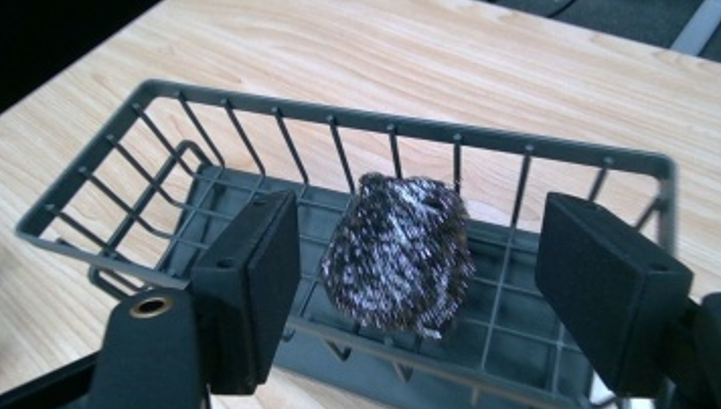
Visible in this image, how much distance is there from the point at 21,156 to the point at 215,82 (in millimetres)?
163

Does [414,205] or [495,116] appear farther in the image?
[495,116]

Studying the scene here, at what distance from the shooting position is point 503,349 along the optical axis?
188 millimetres

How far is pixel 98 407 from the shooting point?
1.97 inches

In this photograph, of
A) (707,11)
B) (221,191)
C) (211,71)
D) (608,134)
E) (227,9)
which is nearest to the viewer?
(221,191)

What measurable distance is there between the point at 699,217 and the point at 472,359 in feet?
0.52

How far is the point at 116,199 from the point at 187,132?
0.15 metres

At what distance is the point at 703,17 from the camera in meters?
1.20

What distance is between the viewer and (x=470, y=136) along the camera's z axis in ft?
0.54

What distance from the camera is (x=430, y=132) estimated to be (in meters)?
0.17

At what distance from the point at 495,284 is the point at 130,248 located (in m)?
0.23

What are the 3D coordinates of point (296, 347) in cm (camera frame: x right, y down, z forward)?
(-3.1, 7.1, 21.9)

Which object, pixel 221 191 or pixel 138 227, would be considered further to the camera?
pixel 138 227

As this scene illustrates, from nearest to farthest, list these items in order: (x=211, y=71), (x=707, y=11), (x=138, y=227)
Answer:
(x=138, y=227)
(x=211, y=71)
(x=707, y=11)

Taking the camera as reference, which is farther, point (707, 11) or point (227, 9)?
point (707, 11)

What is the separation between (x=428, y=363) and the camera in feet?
0.40

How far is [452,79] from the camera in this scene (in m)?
0.33

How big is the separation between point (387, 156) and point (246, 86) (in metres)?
0.14

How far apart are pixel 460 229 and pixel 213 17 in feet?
1.24

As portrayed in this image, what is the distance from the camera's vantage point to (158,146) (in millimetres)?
341

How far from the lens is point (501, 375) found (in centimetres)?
18.6

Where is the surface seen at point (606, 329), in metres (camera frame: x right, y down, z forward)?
(0.043, 0.022, 0.074)

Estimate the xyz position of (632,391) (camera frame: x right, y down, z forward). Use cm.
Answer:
(4.6, 3.2, 7.2)
